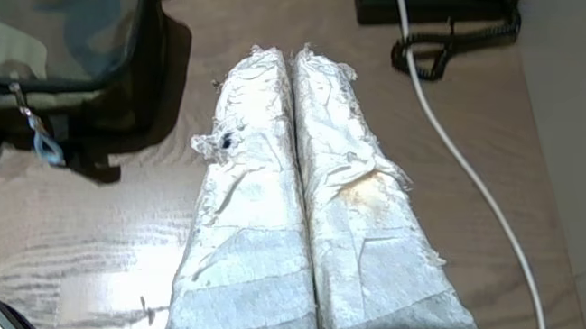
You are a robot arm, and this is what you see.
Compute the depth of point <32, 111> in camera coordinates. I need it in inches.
About 24.5 inches from the camera.
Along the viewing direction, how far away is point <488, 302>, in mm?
It's 714 millimeters away.
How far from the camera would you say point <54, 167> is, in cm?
73.9 centimeters from the camera.
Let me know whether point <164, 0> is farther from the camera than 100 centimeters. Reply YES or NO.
NO
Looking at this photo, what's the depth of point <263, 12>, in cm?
83.2 centimeters or so.
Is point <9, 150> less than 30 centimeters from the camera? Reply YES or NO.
NO
